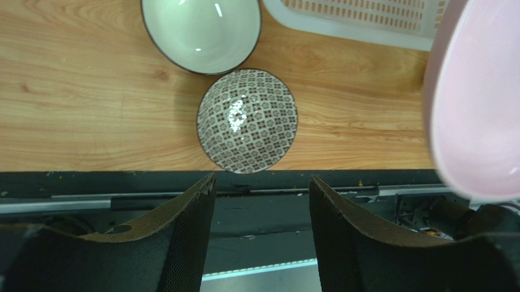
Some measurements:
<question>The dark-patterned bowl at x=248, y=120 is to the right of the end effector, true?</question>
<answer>No</answer>
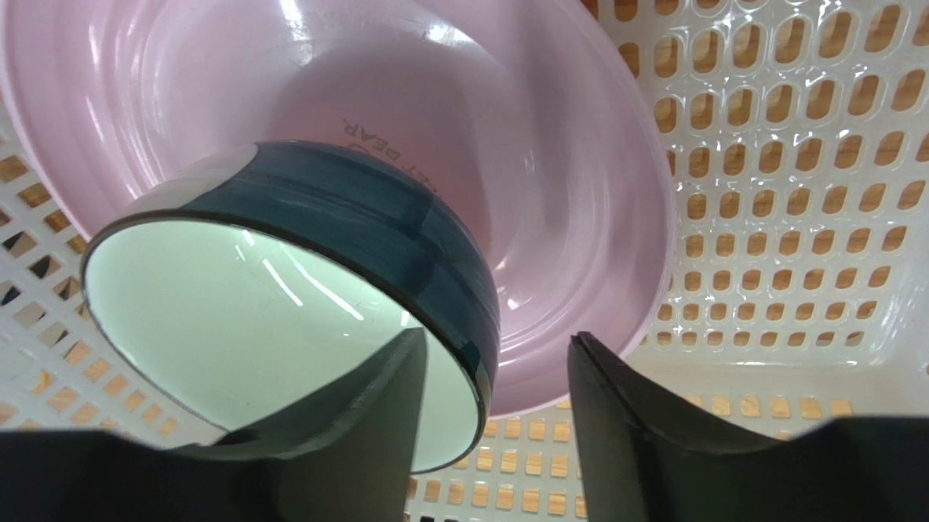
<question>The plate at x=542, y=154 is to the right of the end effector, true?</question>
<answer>Yes</answer>
